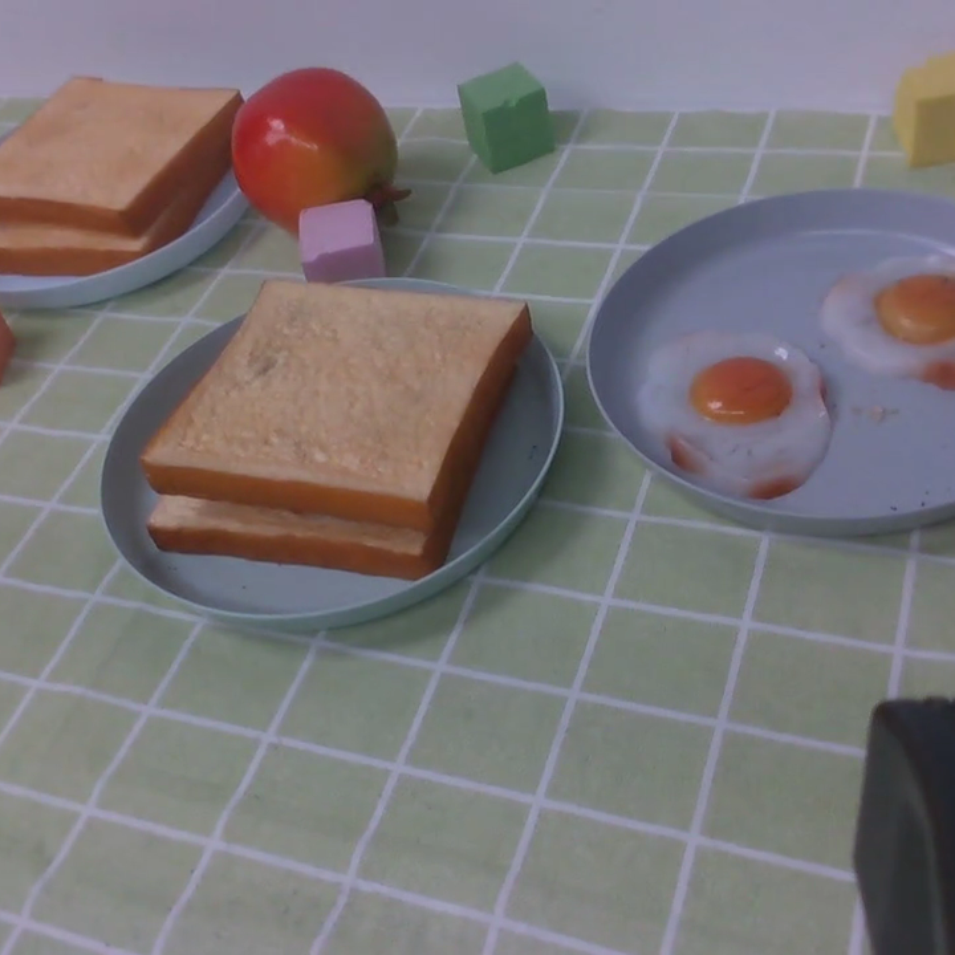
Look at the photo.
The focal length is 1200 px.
the toast at (329, 426) width, estimated (millimetres): 115
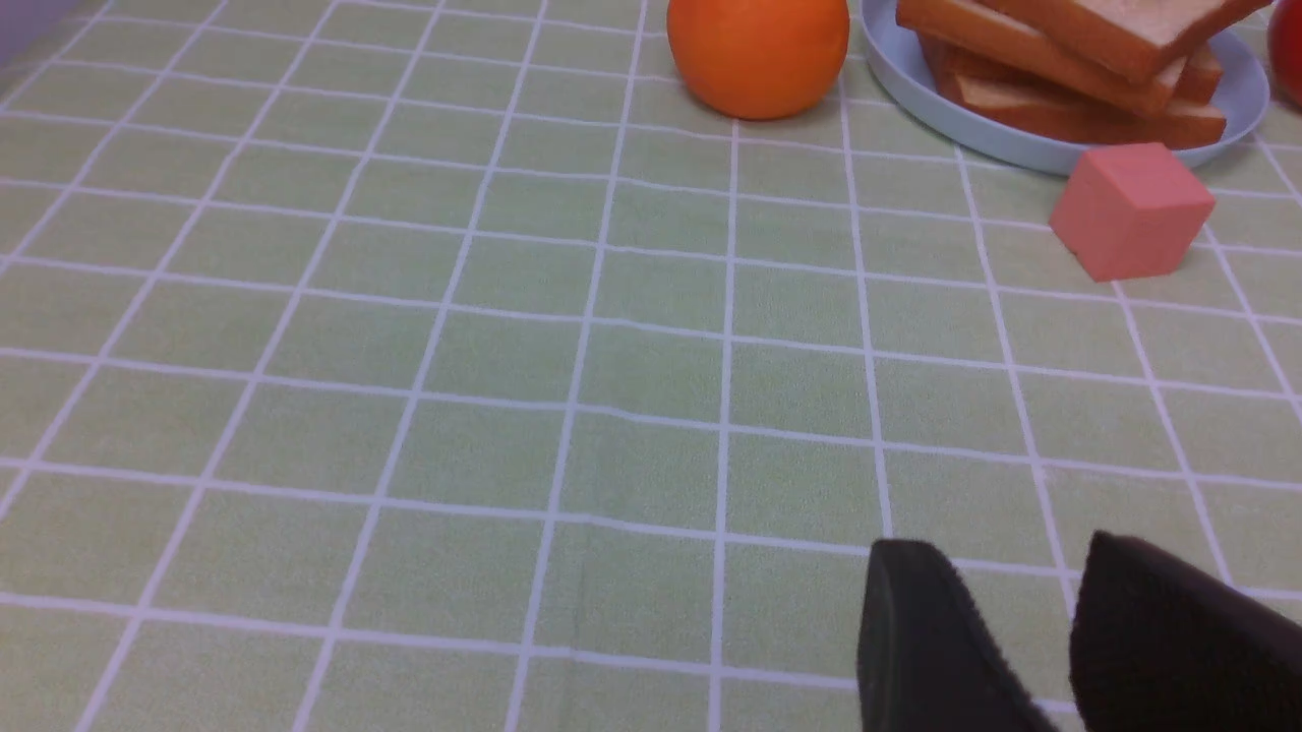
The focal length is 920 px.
the red block width, estimated (millimetres): 49
